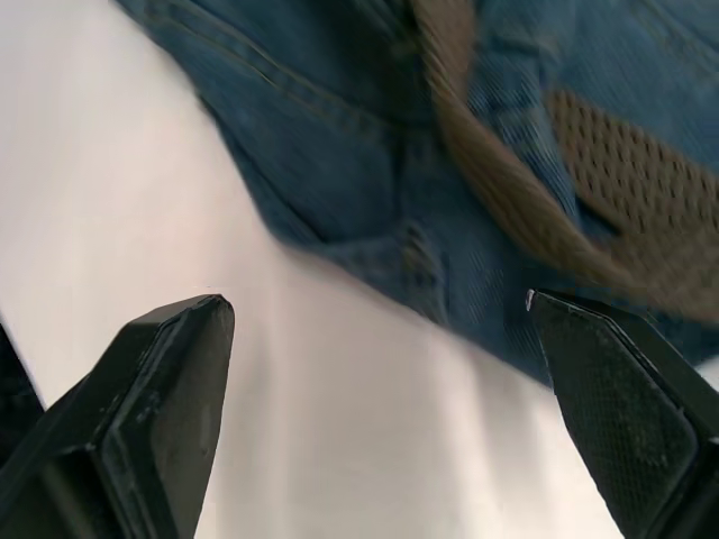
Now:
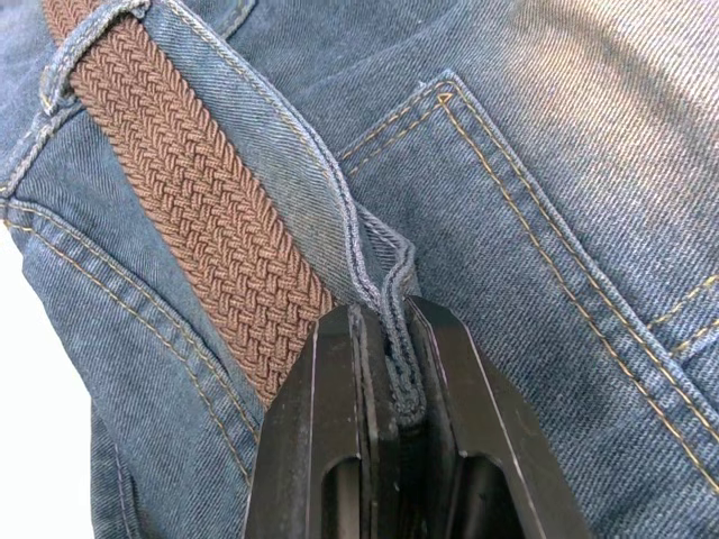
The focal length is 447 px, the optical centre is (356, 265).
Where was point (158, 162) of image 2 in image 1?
out of view
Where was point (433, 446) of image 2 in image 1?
on the gripper
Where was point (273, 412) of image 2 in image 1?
on the gripper
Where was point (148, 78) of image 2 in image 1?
out of view
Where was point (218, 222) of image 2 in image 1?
out of view
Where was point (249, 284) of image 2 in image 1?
out of view
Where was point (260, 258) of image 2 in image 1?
out of view
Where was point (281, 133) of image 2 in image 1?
out of view
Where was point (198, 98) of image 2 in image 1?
out of view
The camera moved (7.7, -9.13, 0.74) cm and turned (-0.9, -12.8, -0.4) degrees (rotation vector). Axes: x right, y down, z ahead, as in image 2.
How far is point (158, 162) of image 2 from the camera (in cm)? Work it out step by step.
In image 1: out of view, so can't triangulate
Depth by eye ~ 12.3 cm
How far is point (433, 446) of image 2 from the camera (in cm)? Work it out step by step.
In image 1: it moves with the camera, so can't triangulate
Depth by eye ~ 6.6 cm
